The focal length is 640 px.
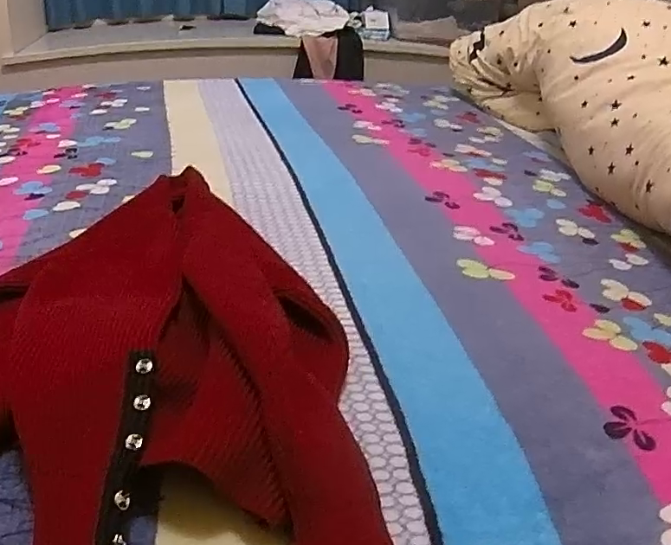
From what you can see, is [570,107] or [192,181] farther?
[570,107]

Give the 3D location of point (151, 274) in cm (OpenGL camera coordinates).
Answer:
(-19.0, 0.0, -65.9)

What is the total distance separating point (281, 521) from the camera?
402mm

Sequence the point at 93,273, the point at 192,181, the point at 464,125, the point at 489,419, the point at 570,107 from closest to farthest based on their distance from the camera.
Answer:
1. the point at 489,419
2. the point at 93,273
3. the point at 192,181
4. the point at 570,107
5. the point at 464,125

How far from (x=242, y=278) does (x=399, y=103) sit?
1148 mm

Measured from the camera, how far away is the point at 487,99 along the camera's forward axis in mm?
1652

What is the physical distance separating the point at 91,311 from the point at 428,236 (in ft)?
1.704

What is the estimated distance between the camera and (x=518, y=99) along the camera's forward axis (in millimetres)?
1579

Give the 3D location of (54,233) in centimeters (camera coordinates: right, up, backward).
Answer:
(-37.6, 6.3, -82.2)

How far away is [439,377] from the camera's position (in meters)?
0.611

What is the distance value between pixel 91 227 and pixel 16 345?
12.13 inches

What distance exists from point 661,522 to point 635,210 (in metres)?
0.699

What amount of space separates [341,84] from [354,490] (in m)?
1.492

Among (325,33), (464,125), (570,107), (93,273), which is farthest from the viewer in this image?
(325,33)

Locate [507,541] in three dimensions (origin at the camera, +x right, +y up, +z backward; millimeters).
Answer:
(136, -190, -442)

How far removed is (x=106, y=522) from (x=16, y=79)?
206.9 cm

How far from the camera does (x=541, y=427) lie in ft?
1.848

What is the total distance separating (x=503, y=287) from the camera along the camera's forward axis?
807mm

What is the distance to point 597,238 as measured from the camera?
1.015m

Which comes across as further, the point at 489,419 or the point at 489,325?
the point at 489,325

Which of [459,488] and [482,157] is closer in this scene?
[459,488]

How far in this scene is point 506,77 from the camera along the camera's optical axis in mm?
1576

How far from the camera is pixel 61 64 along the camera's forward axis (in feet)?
6.721
